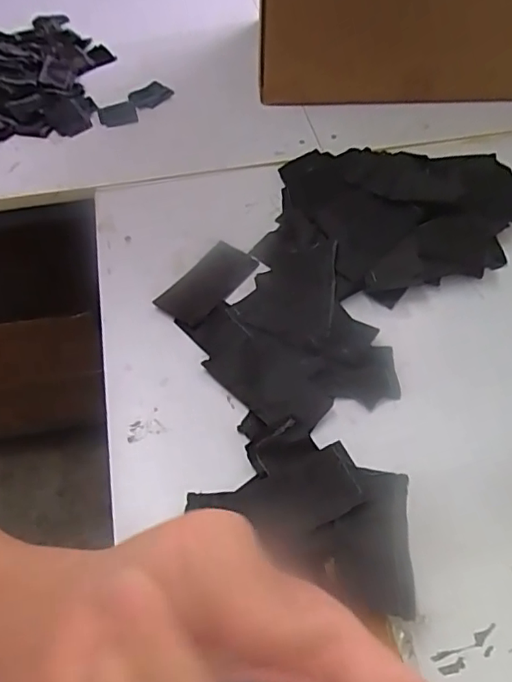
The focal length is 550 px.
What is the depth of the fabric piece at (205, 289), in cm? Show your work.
Endpoints: (171, 316), (243, 251)
Physical size: about 10.3 cm
Apparent size = sqrt((243 - 171)^2 + (316 - 251)^2) = 97 px
Depth = focal length * physical size / apparent size = 550 * 10.3 / 97 = 58.4 cm
